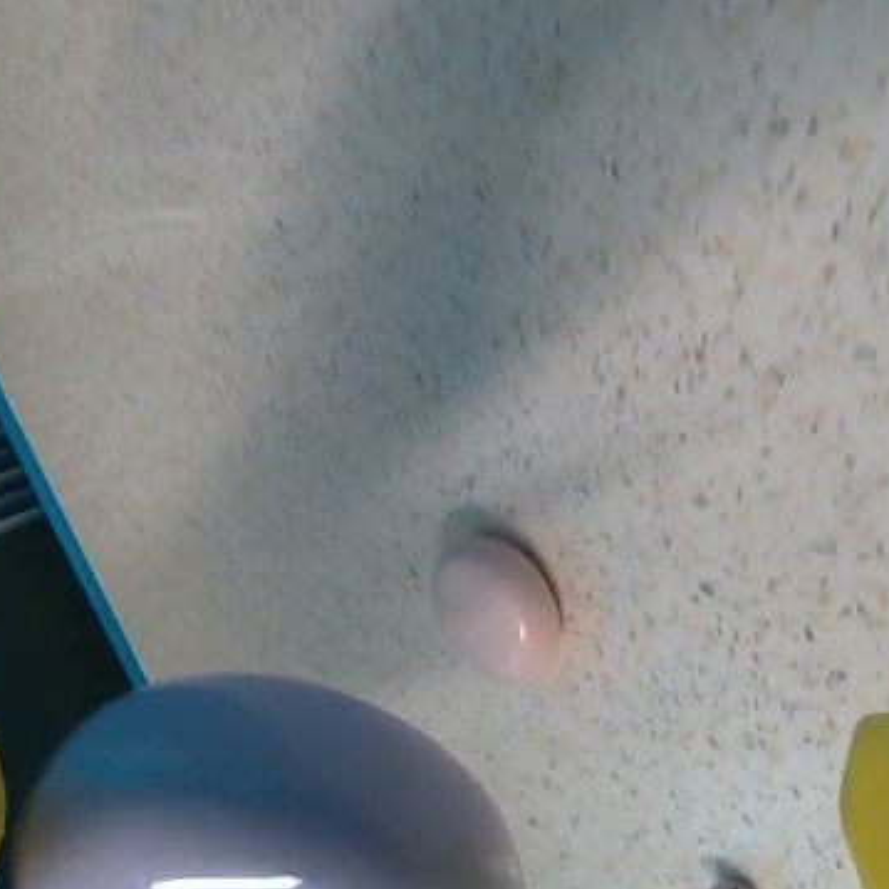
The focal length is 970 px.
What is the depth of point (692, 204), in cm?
22.7
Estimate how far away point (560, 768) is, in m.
0.344
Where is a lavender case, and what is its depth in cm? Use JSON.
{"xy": [266, 840], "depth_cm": 8.0}
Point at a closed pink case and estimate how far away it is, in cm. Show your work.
Pixel: (496, 607)
Endpoints: (465, 543), (532, 678)
Apparent size = √((532 - 465)² + (678 - 543)²) = 151 px
True size ≈ 4.8 cm
Distance from the camera = focal length × true size / apparent size = 970 × 4.8 / 151 = 30.8 cm
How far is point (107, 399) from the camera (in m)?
0.564
